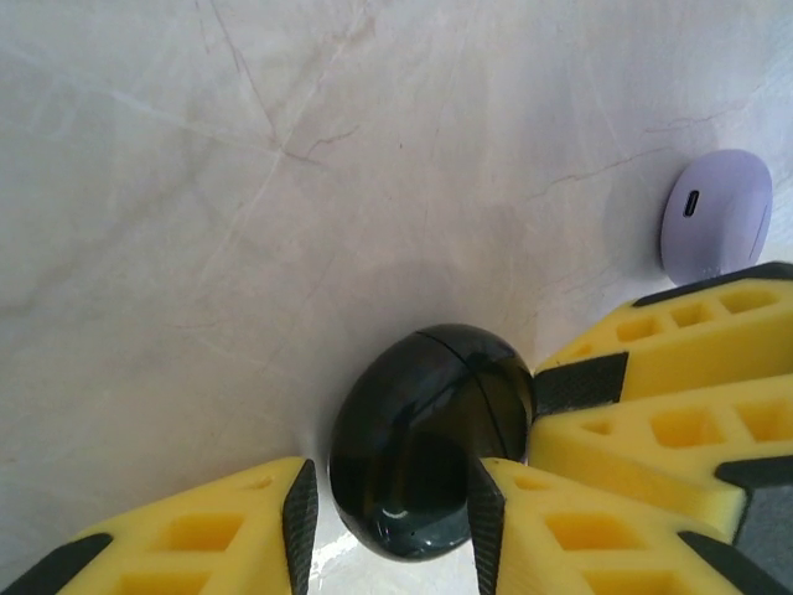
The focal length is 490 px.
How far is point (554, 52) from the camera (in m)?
0.112
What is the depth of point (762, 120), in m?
0.198
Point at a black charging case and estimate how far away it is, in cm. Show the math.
Pixel: (428, 423)
Opposite edges: (358, 537), (499, 337)
Span in the image = sqrt((499 - 358)**2 + (537 - 337)**2) = 245 px
Real span ~ 4.7 cm
Distance = focal length * real span / span in the image = 490 * 4.7 / 245 = 9.4 cm
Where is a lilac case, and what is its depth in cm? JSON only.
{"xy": [718, 217], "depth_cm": 14.8}
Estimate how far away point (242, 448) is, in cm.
8.6
